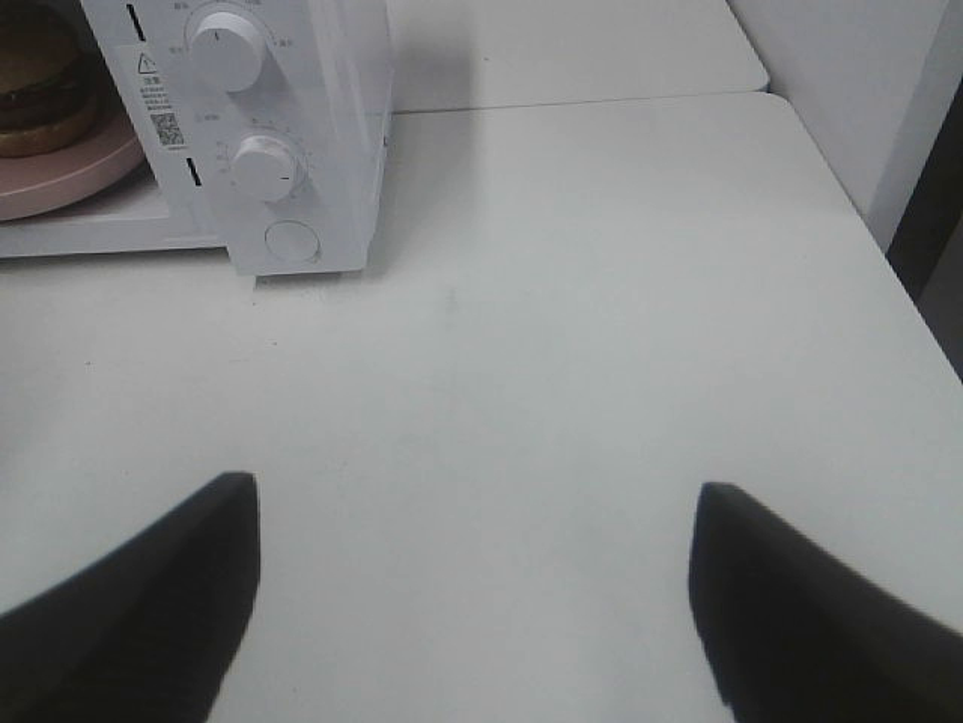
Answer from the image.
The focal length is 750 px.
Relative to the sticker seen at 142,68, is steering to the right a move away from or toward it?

Away from

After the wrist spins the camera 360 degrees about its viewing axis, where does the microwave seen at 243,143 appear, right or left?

Left

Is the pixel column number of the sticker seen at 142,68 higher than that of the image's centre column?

No

